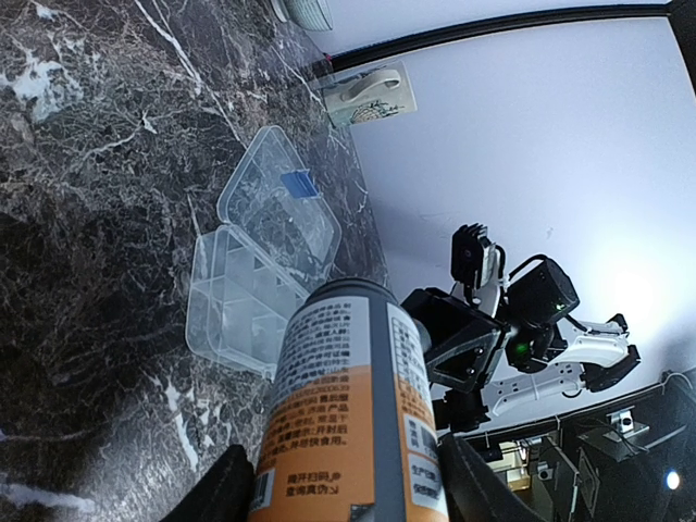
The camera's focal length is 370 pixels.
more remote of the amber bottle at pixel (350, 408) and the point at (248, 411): the point at (248, 411)
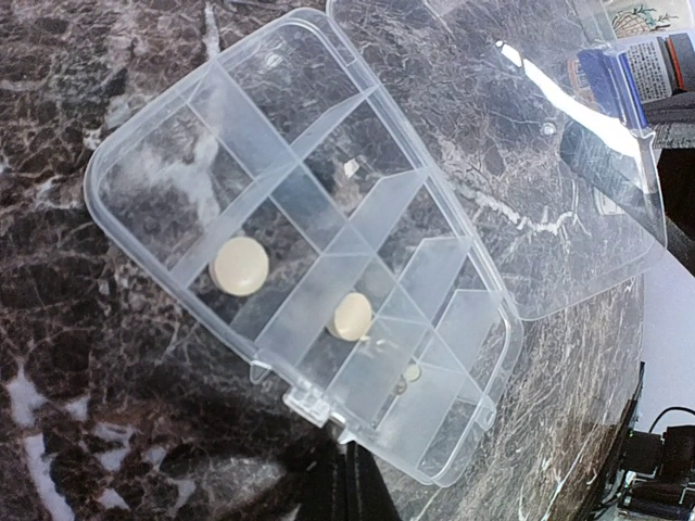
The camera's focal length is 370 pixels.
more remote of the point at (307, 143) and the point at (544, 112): the point at (544, 112)
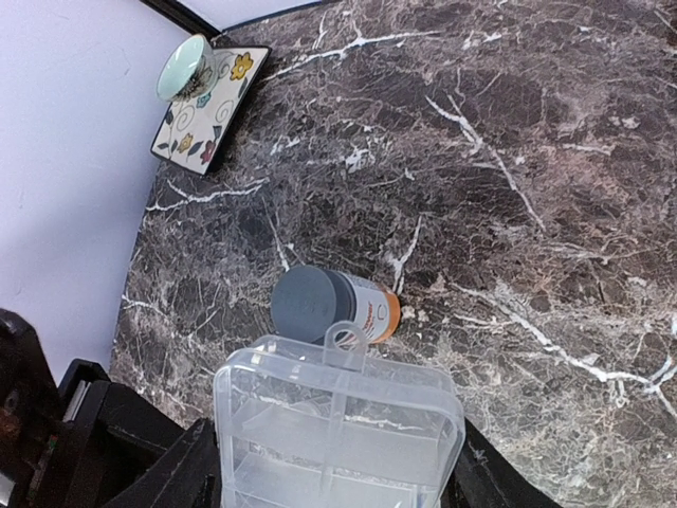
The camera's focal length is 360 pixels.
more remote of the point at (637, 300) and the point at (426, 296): the point at (426, 296)
